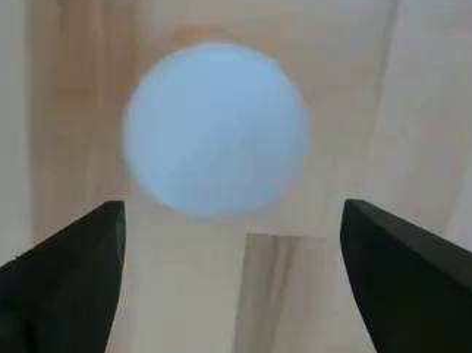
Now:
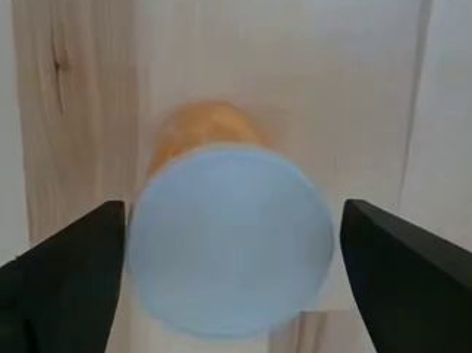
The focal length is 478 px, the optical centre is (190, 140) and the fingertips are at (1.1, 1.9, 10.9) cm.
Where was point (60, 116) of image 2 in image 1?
[64, 36]
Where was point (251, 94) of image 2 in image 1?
[239, 25]
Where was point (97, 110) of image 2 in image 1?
[99, 34]
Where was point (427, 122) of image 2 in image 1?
[398, 63]
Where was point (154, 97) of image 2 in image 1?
[152, 23]
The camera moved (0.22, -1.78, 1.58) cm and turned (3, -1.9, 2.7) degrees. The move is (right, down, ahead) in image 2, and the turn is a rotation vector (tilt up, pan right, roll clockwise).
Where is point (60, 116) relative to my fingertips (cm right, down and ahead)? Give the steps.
Same point in image 1: (64, 36)
Lens distortion: small
Without the rotation = (64, 36) rotated by (-3, 1.9, -2.7) degrees = (78, 68)
Disparity in y = 68 - 116 = -48 px
Pixels from centre = 68 - 140 = -72 px
Depth = (focal length × move down - pixels from centre × move ahead) / disparity = (478 × (-1.78) - (-72) × 1.58) / (-48) = (-850.84 - (-113.76)) / (-48) = -737.08 / (-48) = 15.4 cm
Right of the camera = (x - centre x) × depth / focal length = (60 - 190) × 15.4 / 478 = -4.2 cm
Down from the camera = (y - centre y) × depth / focal length = (116 - 140) × 15.4 / 478 = -0.8 cm
Offset = (right, down, depth) - fingertips = (-4.2, -0.8, 15.4) - (1.1, 1.9, 10.9) = (-5.3, -2.7, 4.5) cm
Between the fingers? no
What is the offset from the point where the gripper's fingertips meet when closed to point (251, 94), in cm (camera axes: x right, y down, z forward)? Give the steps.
Same point in image 1: (239, 25)
Lens distortion: small
Without the rotation = (239, 25) rotated by (-3, 1.9, -2.7) degrees = (250, 48)
Disparity in y = 48 - 94 = -46 px
Pixels from centre = 48 - 140 = -92 px
Depth = (focal length × move down - pixels from centre × move ahead) / disparity = (478 × (-1.78) - (-92) × 1.58) / (-46) = (-850.84 - (-145.36)) / (-46) = -705.48 / (-46) = 15.3 cm
Right of the camera = (x - centre x) × depth / focal length = (251 - 190) × 15.3 / 478 = 2.0 cm
Down from the camera = (y - centre y) × depth / focal length = (94 - 140) × 15.3 / 478 = -1.5 cm
Offset = (right, down, depth) - fingertips = (2.0, -1.5, 15.3) - (1.1, 1.9, 10.9) = (0.9, -3.4, 4.4) cm
Between the fingers? no
